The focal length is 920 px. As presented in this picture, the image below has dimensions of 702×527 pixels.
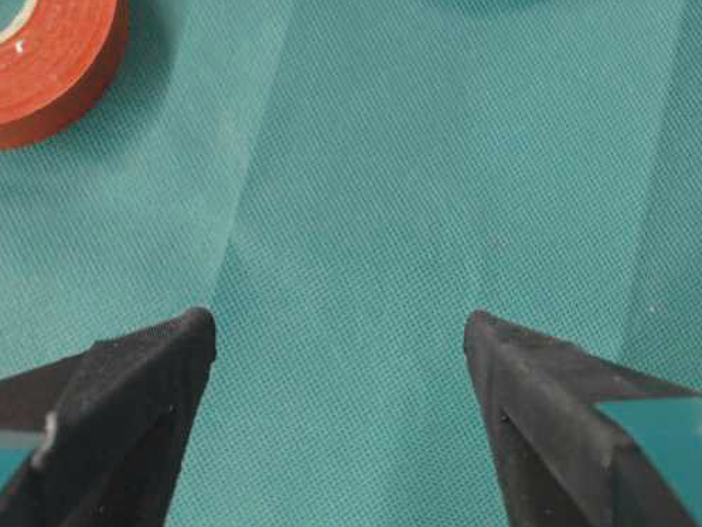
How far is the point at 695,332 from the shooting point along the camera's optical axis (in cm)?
24.8

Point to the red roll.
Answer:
(13,43)

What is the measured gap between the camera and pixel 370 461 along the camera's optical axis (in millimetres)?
234

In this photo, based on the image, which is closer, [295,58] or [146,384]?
[146,384]

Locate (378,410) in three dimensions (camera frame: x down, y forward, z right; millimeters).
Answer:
(38, 237, 7)

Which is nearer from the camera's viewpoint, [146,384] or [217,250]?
[146,384]

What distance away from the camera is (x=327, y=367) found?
0.779ft

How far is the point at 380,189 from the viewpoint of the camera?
0.811 ft

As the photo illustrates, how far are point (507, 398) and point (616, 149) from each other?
0.146 m

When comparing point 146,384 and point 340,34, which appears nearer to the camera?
point 146,384

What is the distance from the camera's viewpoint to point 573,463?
10.1 cm

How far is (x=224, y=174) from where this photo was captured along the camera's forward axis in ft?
0.800

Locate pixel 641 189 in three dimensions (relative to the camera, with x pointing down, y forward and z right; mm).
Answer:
(-21, 254, 80)

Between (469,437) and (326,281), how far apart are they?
55mm

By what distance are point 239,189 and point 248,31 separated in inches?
1.71

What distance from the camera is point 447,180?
24.9cm

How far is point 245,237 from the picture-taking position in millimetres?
241

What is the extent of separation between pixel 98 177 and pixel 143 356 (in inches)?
5.09
